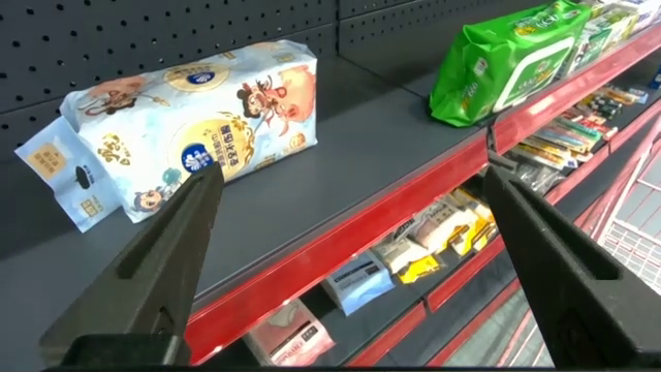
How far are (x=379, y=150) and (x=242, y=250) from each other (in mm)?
180

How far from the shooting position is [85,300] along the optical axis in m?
0.072

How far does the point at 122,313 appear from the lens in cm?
6.9

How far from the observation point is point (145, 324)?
0.239 feet

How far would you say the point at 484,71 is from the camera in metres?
0.346

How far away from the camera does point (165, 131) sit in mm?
267

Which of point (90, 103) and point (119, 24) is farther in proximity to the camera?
point (119, 24)

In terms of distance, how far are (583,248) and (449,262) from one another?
65.9 cm

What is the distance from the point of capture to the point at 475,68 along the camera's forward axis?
349 mm

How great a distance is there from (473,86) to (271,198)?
245 millimetres

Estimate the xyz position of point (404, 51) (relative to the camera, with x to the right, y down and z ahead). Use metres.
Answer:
(0.120, -0.234, 0.561)

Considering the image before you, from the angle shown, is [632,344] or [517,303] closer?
[632,344]

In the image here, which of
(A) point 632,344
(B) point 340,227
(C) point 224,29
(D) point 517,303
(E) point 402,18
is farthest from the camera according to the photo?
(D) point 517,303

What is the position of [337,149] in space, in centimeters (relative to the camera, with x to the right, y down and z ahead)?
(0.6, -4.7, 37.1)

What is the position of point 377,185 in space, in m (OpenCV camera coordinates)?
(0.044, -0.007, 0.328)

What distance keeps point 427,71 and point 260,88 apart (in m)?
0.303

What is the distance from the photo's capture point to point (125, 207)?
29.1 cm

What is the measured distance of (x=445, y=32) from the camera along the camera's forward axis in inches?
24.55

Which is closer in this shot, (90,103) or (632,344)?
(632,344)

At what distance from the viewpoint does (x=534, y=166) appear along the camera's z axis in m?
0.830

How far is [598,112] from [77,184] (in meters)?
1.334

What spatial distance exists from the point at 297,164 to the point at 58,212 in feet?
0.773

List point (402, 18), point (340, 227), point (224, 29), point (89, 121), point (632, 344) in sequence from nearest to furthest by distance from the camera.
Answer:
point (632, 344)
point (89, 121)
point (340, 227)
point (224, 29)
point (402, 18)
